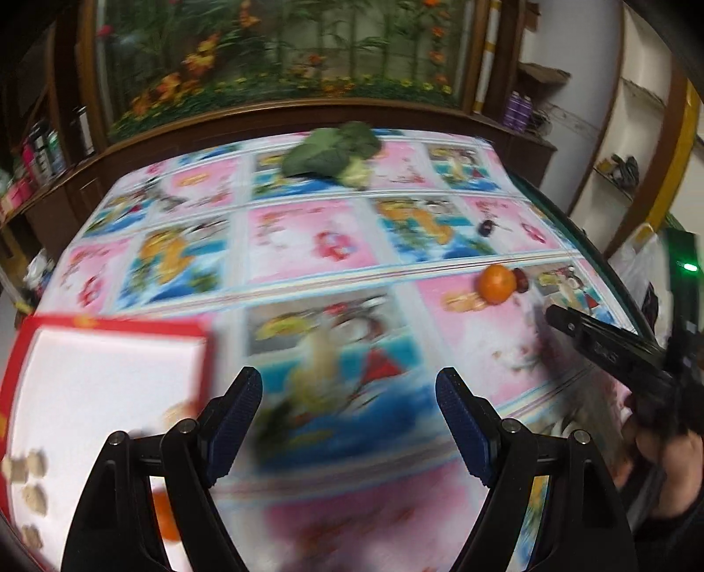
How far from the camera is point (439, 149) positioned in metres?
0.403

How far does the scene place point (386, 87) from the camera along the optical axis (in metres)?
0.917

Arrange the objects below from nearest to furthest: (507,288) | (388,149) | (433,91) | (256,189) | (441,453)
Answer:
(441,453) → (507,288) → (256,189) → (388,149) → (433,91)

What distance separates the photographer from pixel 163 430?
127 millimetres

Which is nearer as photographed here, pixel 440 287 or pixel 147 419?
pixel 147 419

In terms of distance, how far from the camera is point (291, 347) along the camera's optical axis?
0.595 ft

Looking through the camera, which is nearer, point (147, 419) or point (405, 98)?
point (147, 419)

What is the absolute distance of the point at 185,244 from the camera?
9.69 inches

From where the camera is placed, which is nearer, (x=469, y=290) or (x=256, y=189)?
(x=469, y=290)

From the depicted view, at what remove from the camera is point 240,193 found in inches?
12.40

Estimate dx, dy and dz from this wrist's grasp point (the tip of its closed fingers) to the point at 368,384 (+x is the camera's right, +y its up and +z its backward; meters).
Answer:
(0.013, -0.020, -0.037)

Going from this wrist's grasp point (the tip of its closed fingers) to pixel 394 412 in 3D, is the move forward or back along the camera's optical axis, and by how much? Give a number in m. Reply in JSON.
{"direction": "forward", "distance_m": 0.025}

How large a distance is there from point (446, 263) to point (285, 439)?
20.3cm

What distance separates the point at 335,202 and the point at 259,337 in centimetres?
19.0

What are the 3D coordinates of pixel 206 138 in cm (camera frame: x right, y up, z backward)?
(-57.6, 64.5, -85.1)

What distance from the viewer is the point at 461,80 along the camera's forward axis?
0.896 metres

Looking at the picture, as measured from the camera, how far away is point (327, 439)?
0.469 ft

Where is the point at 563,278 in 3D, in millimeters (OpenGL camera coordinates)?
(258, 24, -251)

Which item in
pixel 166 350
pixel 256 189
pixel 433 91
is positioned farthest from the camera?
pixel 433 91

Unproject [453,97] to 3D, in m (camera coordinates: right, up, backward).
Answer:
(0.497, 0.948, -0.957)

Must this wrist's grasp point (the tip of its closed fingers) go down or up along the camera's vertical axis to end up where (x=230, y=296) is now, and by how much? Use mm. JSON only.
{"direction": "up", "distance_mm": 36}

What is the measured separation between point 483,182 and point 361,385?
1.325 feet

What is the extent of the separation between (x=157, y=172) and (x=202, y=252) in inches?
10.75

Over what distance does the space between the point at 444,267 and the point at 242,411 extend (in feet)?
0.692

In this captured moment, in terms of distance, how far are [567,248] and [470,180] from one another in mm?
192

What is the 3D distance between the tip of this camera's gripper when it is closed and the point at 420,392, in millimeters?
64

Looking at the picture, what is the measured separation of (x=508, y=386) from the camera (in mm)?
168
